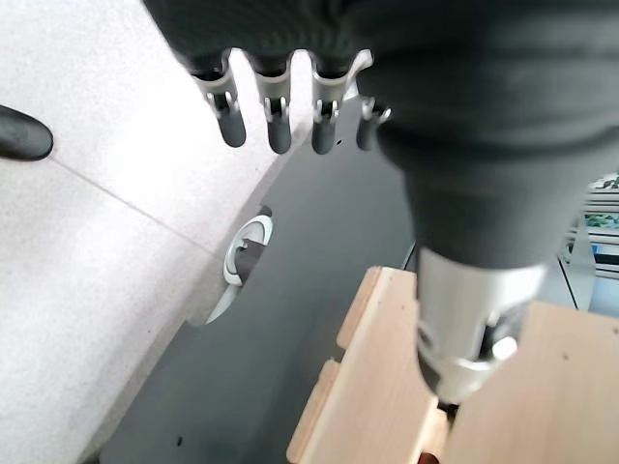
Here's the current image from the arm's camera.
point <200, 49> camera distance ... 8.0 cm
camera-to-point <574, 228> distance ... 55.0 cm
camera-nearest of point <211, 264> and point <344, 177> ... Point <344, 177>
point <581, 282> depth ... 59.7 cm
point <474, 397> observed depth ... 14.3 cm
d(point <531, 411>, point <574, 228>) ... 58.2 cm
